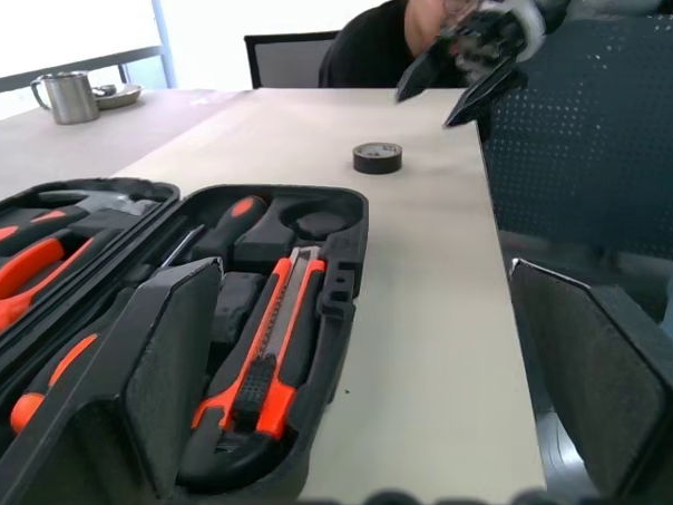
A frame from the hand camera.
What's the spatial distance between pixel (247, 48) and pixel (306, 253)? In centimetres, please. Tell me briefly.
In the real scene, pixel (247, 48) and pixel (306, 253) are separated by 91.3 centimetres, point to point.

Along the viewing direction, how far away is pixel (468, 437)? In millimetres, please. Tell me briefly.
The depth of pixel (468, 437) is 175 millimetres.

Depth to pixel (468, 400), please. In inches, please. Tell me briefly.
Along the camera's viewing axis, pixel (468, 400) is 7.5 inches out.

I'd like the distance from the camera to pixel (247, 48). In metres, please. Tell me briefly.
From the lens, pixel (247, 48) is about 1.023 metres away.

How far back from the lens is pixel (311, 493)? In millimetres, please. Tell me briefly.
Pixel (311, 493) sits 158 millimetres from the camera.

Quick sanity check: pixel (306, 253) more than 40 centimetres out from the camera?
no

